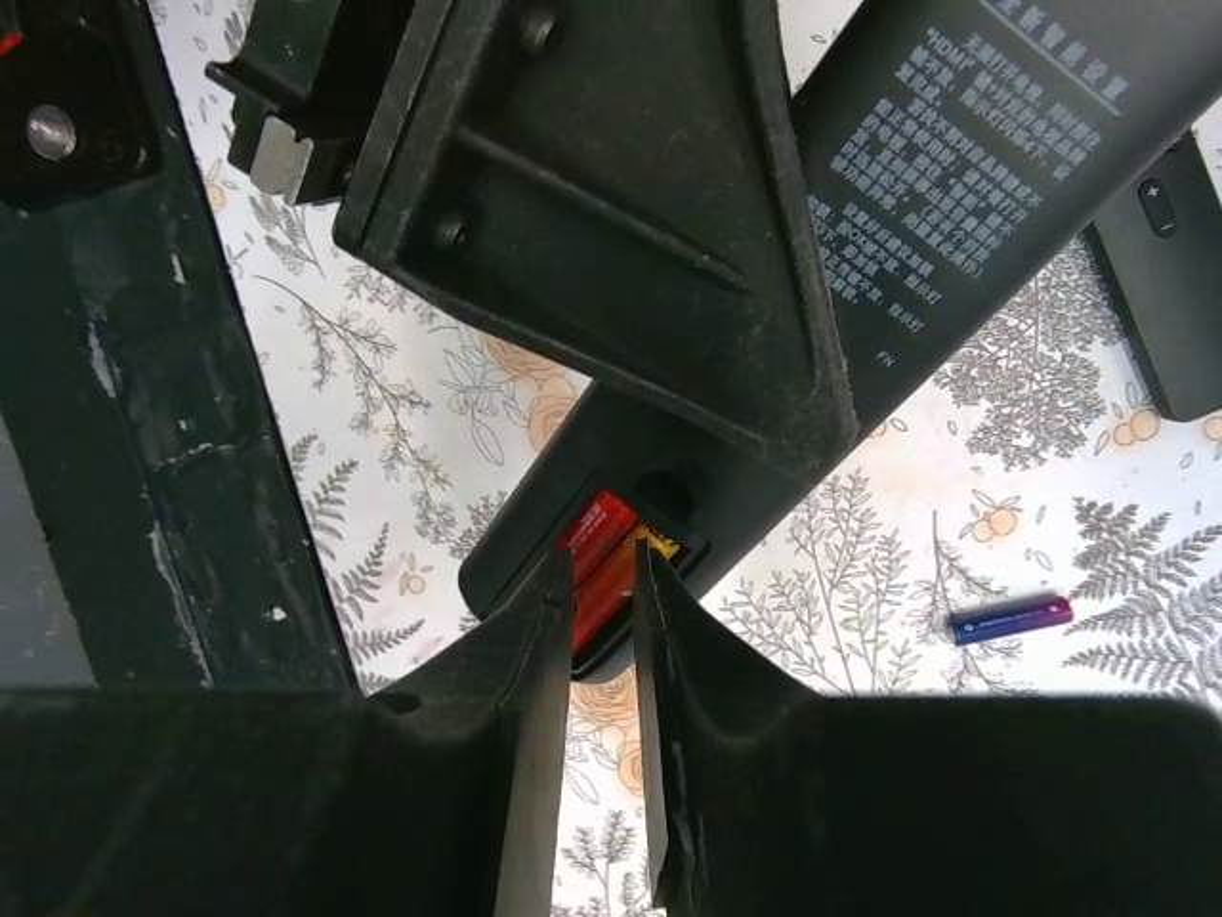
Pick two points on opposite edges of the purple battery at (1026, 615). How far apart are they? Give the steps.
True size ≈ 4.3 cm
Edges: (951, 631), (1071, 606)
Size in the image = √((1071 − 951)² + (631 − 606)²) = 123 px
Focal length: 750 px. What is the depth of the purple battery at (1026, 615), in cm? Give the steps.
Distance = focal length × true size ÷ size in the image = 750 × 4.3 ÷ 123 = 26.2 cm
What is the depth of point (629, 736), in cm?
31.2
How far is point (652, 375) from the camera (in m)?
0.12
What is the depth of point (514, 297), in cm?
11.7
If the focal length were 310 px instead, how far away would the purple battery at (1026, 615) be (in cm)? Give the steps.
Distance = focal length × true size ÷ size in the image = 310 × 4.3 ÷ 123 = 10.8 cm
